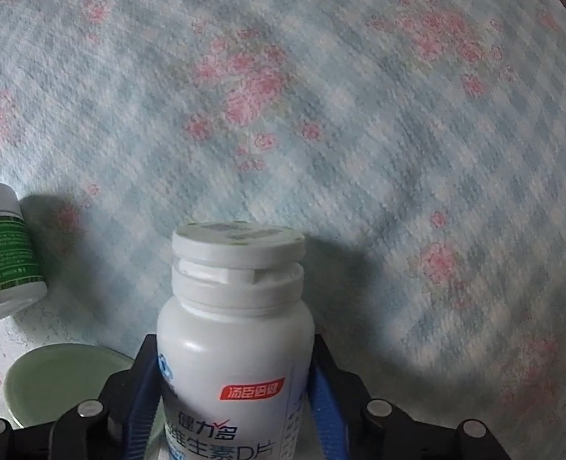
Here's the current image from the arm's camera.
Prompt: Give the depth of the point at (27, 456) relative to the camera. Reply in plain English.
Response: The depth is 4.9 cm.

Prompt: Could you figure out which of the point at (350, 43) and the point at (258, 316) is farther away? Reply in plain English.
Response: The point at (350, 43) is deeper.

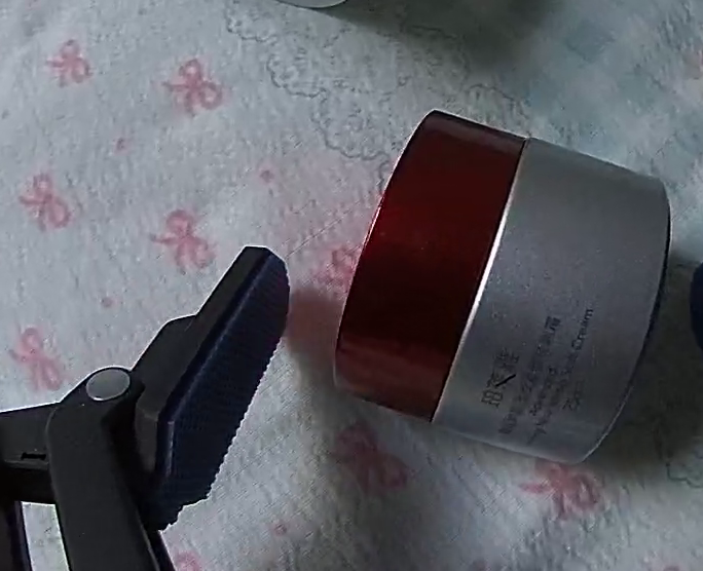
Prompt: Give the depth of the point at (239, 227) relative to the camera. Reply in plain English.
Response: The depth is 13.2 cm.

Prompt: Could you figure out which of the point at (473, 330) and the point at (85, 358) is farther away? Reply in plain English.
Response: The point at (85, 358) is deeper.

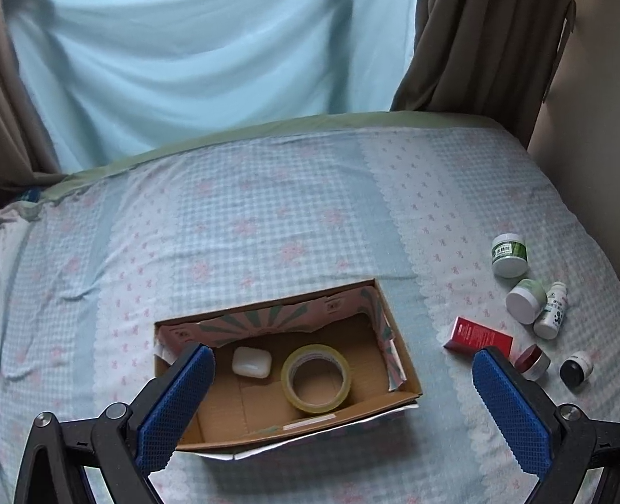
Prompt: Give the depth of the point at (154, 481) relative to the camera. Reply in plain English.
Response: The depth is 33.1 cm.

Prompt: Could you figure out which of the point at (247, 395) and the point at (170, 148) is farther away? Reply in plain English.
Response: The point at (170, 148) is deeper.

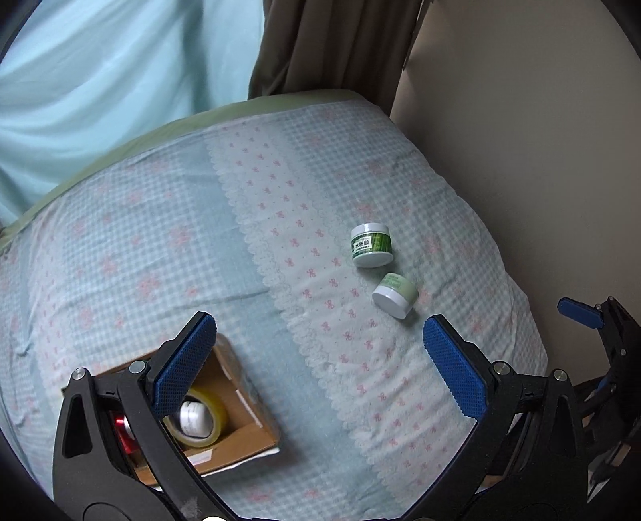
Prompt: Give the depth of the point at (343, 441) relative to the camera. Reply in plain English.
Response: The depth is 29.9 cm.

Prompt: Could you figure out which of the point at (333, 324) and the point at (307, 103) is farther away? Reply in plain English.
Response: The point at (307, 103) is deeper.

